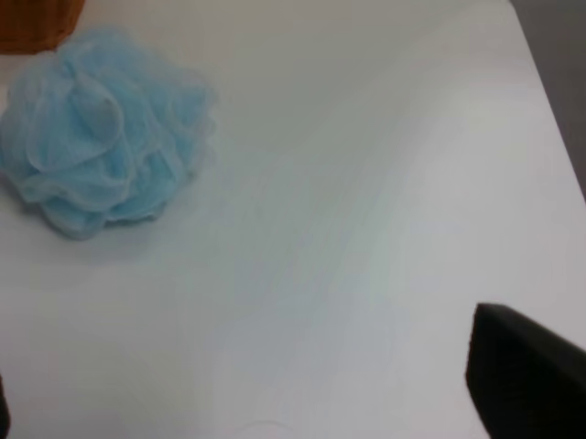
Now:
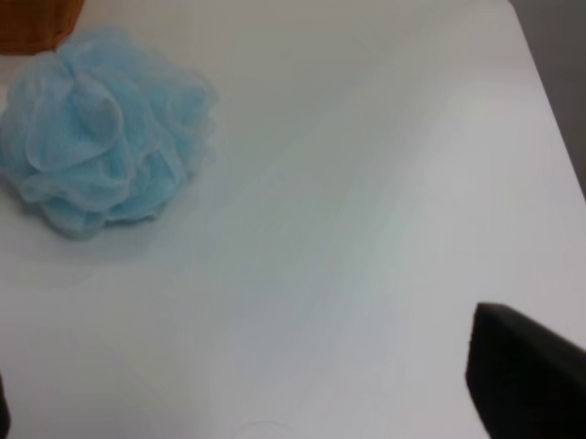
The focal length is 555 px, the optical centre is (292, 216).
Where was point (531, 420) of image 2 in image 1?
on the gripper
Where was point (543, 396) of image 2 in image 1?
on the gripper
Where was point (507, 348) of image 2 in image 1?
on the gripper
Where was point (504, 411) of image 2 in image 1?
on the gripper
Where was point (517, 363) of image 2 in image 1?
on the gripper
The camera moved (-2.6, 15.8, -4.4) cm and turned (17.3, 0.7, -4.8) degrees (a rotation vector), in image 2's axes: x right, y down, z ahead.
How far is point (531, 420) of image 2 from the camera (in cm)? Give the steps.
Same point in image 1: it moves with the camera, so can't triangulate
Depth by eye ≈ 9.5 cm
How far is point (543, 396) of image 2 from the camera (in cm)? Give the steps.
Same point in image 1: it moves with the camera, so can't triangulate
Depth by eye ≈ 9.3 cm
